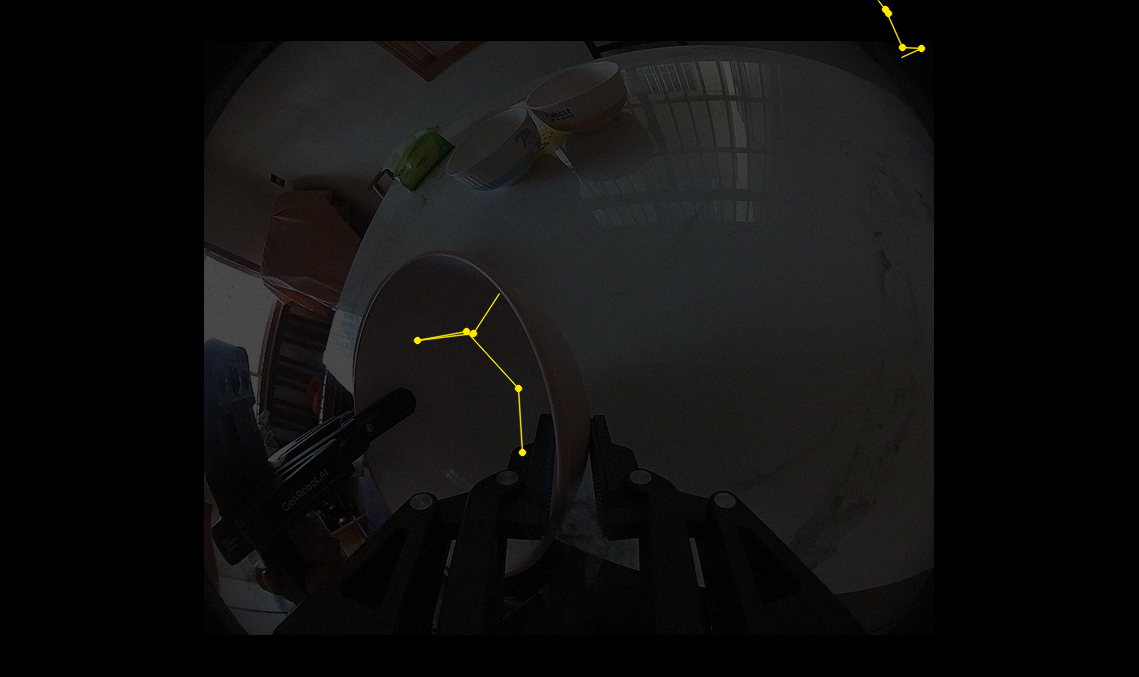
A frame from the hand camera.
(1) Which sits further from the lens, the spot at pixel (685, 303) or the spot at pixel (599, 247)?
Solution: The spot at pixel (599, 247).
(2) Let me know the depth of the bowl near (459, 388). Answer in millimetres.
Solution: 172 millimeters.
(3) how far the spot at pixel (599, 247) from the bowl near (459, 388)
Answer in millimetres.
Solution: 139 millimeters.
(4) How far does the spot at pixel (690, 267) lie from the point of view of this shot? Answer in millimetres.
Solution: 161 millimeters.
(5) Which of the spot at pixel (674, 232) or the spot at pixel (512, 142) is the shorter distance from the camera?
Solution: The spot at pixel (674, 232).
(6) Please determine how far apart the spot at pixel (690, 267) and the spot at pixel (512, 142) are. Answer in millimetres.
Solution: 196 millimeters.
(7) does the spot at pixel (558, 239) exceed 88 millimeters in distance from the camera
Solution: Yes.
